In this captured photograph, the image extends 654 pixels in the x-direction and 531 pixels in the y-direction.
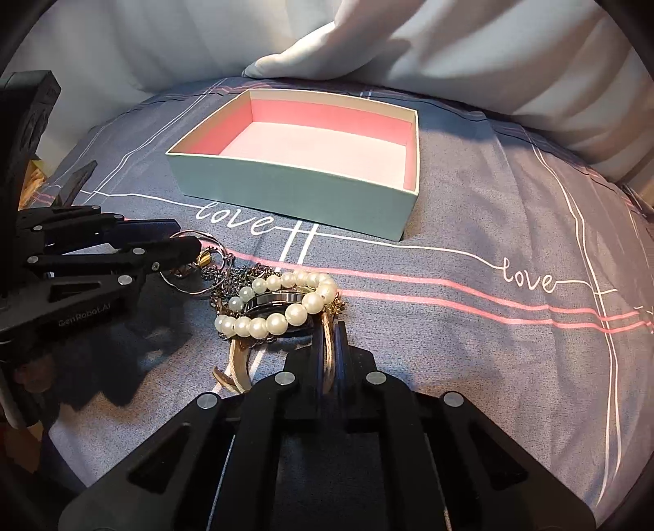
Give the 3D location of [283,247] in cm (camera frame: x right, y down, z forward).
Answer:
(-3.0, -1.2, 18.1)

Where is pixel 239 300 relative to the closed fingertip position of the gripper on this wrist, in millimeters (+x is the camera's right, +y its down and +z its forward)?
(-47, -17, 1)

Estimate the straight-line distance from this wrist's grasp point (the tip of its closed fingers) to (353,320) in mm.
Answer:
25

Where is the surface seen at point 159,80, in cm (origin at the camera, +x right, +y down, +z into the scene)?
(-42.3, -46.9, 40.4)

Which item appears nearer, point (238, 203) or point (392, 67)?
point (238, 203)

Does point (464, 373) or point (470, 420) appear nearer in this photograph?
point (470, 420)

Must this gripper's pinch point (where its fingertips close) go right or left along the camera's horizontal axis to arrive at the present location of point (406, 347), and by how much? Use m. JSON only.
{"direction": "right", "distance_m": 0.046}

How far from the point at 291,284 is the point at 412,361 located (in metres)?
0.08

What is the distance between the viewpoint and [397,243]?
18.2cm

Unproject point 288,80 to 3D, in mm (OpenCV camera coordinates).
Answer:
(-66, -333, 366)

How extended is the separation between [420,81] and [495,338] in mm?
354

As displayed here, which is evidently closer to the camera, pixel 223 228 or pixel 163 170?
pixel 223 228

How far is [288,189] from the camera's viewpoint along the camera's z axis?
0.558 ft

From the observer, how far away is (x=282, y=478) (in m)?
0.09

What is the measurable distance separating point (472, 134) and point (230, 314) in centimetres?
36.4

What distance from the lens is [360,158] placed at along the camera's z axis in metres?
0.24

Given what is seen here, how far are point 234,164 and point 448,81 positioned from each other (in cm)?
32.3

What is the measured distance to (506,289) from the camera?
158mm

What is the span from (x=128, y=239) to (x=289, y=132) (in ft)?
0.70

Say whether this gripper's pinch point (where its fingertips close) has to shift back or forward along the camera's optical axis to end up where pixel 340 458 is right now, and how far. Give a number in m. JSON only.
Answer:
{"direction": "back", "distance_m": 0.030}

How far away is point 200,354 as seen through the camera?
13.0 centimetres

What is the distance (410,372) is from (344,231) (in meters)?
0.11

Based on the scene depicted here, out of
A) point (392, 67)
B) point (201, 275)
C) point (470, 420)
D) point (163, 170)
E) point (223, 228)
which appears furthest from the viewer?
point (392, 67)

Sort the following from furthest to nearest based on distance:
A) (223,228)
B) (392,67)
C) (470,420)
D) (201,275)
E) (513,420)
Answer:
(392,67) → (223,228) → (201,275) → (513,420) → (470,420)

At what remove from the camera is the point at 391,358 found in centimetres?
13.2

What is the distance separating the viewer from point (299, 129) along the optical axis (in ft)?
0.89

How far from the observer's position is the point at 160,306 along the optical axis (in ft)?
0.48
